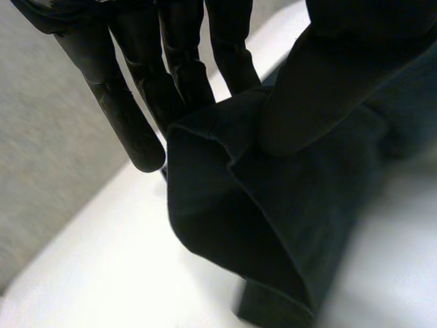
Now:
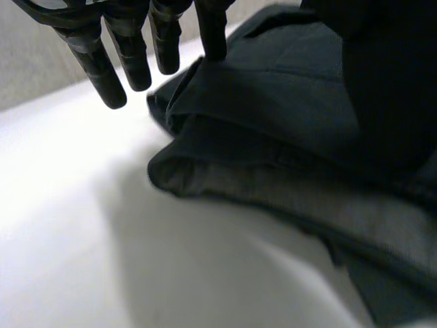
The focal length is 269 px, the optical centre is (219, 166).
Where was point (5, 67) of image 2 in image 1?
[112, 136]
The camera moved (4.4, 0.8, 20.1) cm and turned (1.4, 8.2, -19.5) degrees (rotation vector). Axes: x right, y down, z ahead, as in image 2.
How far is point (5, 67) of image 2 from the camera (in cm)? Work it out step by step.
Match in image 1: (112, 136)
Lens distortion: small
With the camera's turn undone = (112, 136) rotated by (-1.4, -8.2, 19.5) degrees = (82, 98)
Shift in x = 82 − 5 = 77 px
Pixels from centre = 82 − 219 = -137 px
Depth = (focal length × move right − pixels from centre × move ahead) ÷ shift = (269 × 4.4 − (-137) × 20.1) ÷ 77 = (1183.6 − (-2753.7)) ÷ 77 = 3937.3 ÷ 77 = 51.1 cm
